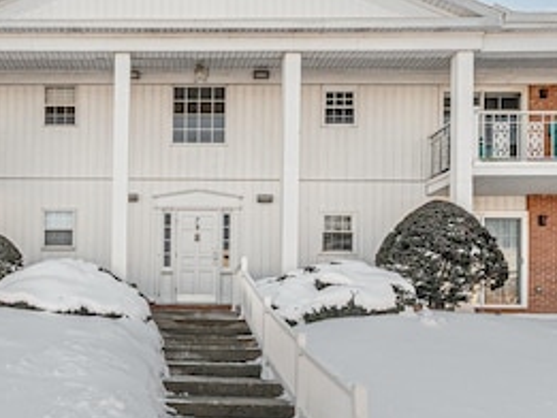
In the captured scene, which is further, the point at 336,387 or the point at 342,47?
the point at 342,47

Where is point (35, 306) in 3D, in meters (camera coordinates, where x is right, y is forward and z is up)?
(-3.84, 18.51, -1.53)

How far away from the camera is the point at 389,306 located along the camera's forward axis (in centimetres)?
1963

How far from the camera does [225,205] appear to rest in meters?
24.7

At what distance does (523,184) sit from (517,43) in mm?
2997

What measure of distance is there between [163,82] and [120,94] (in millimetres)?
2774

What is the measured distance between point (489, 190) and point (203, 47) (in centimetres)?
686

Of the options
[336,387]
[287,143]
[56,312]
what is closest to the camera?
[336,387]

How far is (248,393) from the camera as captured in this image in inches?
593

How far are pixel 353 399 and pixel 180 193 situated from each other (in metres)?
14.0

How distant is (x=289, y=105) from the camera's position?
73.0 feet

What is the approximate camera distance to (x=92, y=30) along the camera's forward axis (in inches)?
865

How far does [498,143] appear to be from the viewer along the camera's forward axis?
23.3 metres

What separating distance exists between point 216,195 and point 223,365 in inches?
336

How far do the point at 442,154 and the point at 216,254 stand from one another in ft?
16.7

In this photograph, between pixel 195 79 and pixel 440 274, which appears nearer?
pixel 440 274

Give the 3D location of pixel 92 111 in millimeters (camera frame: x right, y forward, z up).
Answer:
(-3950, 24862, 2065)

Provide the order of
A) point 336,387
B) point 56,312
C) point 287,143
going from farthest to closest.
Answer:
point 287,143 → point 56,312 → point 336,387

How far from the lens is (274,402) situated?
14.3 meters

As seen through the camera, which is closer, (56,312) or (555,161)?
(56,312)

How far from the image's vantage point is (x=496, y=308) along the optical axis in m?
25.2

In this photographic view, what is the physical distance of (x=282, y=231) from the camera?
22550mm

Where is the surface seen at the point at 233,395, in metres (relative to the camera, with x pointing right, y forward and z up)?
(-0.57, 15.00, -2.36)
